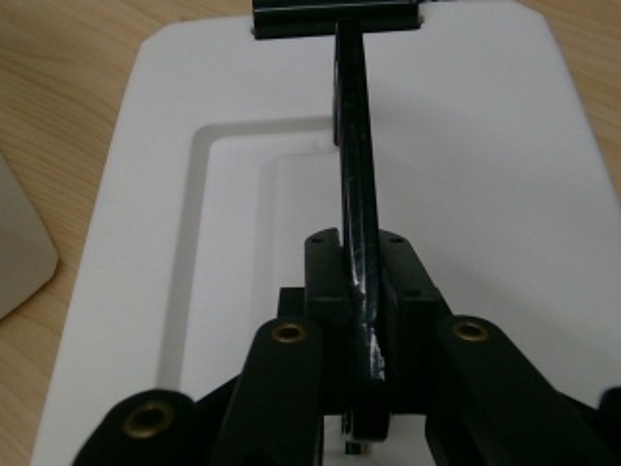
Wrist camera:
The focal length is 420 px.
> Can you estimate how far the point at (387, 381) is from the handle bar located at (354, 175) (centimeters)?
4.5
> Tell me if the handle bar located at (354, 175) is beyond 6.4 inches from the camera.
No.
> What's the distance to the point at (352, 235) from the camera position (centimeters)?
9.2
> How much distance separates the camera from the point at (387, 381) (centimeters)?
8.0
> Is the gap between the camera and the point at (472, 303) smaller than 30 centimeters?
Yes.
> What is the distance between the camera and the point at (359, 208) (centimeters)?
9.4
